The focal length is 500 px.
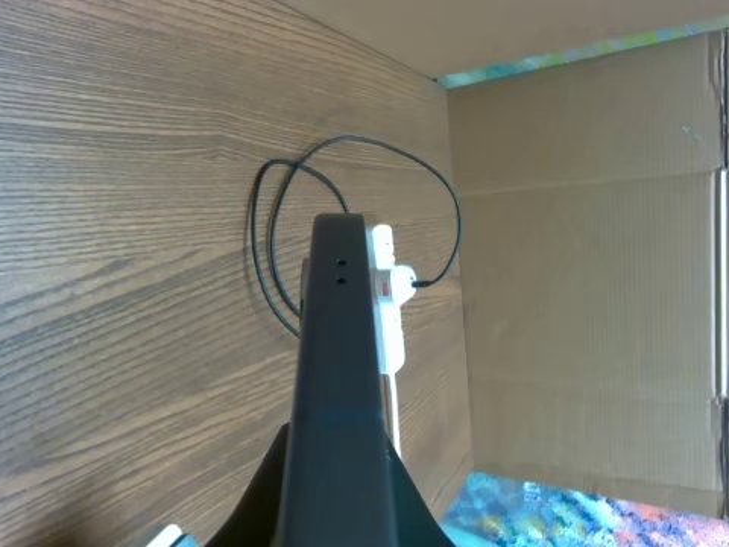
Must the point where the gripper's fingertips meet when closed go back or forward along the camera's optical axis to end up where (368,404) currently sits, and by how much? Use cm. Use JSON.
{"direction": "back", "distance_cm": 1.8}

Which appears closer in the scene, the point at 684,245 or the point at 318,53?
the point at 318,53

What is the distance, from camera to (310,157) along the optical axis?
0.578m

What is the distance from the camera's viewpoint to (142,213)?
0.376m

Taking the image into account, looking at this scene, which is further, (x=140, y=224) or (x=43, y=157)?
(x=140, y=224)

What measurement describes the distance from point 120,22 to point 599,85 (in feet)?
2.560

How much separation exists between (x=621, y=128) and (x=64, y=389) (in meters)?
0.892

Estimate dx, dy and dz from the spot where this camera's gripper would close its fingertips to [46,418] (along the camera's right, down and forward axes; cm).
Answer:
(-20.1, 6.0, 21.3)

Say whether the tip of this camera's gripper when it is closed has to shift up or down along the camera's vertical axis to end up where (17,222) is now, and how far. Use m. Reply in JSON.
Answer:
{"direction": "up", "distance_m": 0.066}

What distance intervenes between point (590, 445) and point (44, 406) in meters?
0.933

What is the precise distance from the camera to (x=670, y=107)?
81.7cm

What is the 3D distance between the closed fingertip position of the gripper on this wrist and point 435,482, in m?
0.870

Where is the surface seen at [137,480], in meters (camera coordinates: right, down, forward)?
(-0.173, 0.158, 0.365)

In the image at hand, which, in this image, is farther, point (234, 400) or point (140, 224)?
point (234, 400)

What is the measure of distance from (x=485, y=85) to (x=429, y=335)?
1.603ft

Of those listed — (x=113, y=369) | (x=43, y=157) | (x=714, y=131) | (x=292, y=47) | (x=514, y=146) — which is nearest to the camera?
(x=43, y=157)

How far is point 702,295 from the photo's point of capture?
0.829 meters

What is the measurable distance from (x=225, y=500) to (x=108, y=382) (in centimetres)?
17.0

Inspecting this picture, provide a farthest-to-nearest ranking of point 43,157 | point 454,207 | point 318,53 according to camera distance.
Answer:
point 454,207 > point 318,53 > point 43,157

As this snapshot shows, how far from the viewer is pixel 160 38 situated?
39.6 cm

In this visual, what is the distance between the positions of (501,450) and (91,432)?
89.5 cm

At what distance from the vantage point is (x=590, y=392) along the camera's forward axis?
0.937 metres

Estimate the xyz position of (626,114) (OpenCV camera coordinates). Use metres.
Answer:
(0.440, -0.268, 0.847)

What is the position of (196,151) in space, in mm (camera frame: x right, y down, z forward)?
(-148, -107, 426)

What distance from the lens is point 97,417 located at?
339 mm

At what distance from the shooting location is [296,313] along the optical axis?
543 millimetres

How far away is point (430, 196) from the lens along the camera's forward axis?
901 mm
